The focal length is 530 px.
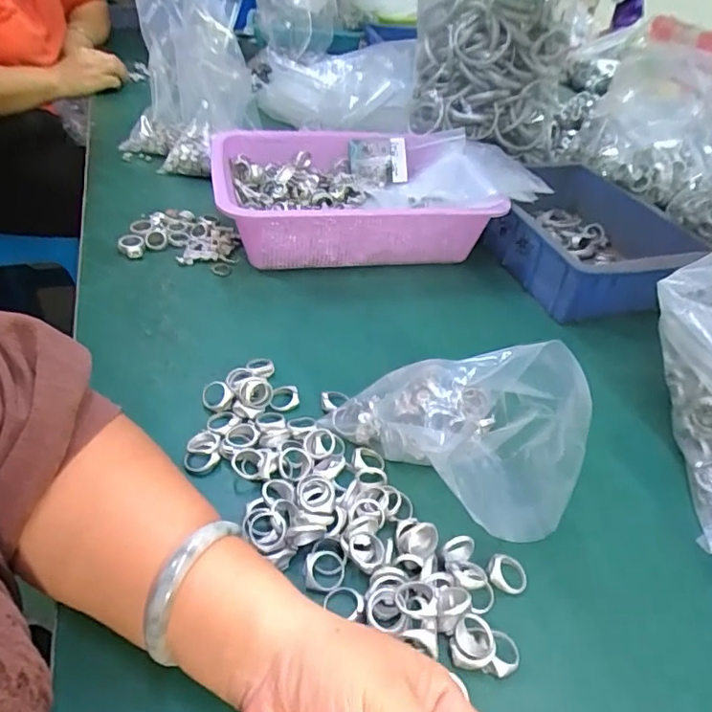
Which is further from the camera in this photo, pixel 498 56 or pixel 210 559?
pixel 498 56

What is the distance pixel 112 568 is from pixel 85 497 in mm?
38

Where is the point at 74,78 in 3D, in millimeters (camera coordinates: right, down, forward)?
(-469, -461, 888)

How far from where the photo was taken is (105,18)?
3.679 ft

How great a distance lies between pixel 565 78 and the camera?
1.19 meters

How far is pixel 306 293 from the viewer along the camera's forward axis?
1.764 feet

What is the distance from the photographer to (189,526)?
26.2 cm

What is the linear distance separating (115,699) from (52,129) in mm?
1028

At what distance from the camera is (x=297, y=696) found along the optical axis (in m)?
0.20

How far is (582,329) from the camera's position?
53.7cm

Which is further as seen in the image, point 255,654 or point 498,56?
point 498,56

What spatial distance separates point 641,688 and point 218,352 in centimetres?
37.2

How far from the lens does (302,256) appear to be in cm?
54.7

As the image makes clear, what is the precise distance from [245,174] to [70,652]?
0.49 meters

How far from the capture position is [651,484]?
0.40m

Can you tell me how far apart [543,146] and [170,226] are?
495 millimetres

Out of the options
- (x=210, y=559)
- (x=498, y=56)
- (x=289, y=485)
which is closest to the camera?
(x=210, y=559)

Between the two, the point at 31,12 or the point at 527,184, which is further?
the point at 31,12

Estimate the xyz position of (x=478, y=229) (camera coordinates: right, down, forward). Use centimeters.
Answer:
(12.9, -13.4, 56.3)

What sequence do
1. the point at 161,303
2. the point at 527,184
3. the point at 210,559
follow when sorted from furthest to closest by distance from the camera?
the point at 527,184 → the point at 161,303 → the point at 210,559

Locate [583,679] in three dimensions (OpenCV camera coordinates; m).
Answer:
(0.122, 0.174, 0.286)

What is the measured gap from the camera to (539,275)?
22.17 inches

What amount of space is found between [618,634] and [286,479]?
0.22 meters
